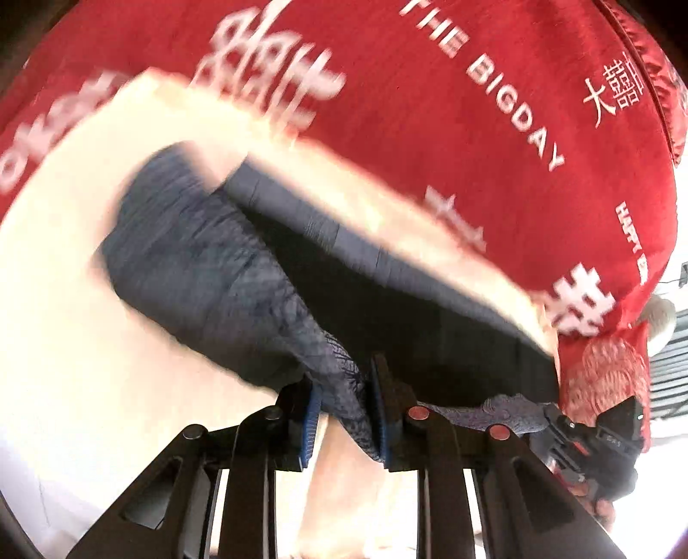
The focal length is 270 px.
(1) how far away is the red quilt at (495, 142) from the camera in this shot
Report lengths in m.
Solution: 0.284 m
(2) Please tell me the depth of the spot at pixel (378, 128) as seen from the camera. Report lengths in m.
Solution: 0.330 m
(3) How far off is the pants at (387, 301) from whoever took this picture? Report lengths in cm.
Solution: 32.2 cm
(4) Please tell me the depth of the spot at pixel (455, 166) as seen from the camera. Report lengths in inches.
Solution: 13.2 in
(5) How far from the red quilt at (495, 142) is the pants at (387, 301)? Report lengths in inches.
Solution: 10.8 in
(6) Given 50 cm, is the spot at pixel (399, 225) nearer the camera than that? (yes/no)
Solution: yes
